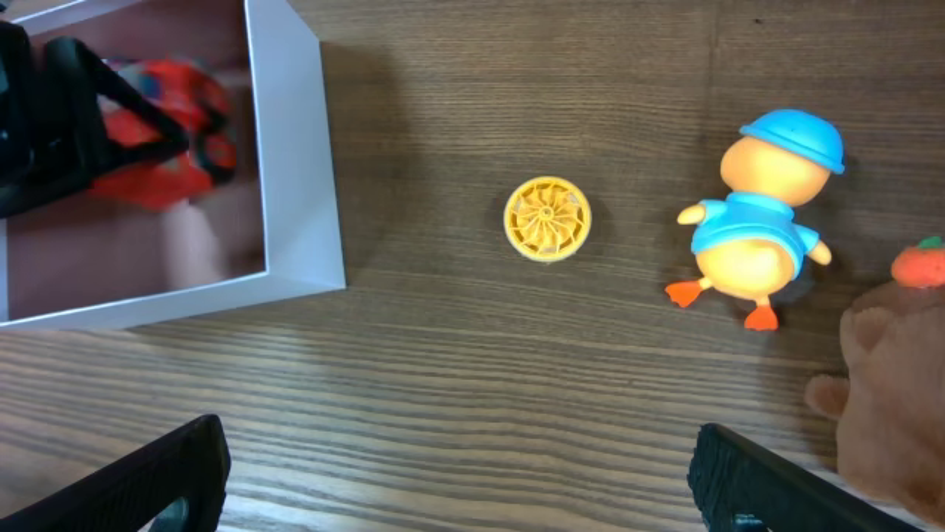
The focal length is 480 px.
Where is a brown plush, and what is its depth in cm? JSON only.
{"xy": [894, 399], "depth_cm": 22.0}
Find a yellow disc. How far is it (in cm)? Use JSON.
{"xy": [550, 219], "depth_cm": 28.5}
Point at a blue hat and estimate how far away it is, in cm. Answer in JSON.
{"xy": [798, 135], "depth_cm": 24.2}
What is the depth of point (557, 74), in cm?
32.1
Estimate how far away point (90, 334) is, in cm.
36.4
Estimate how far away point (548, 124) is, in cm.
31.8
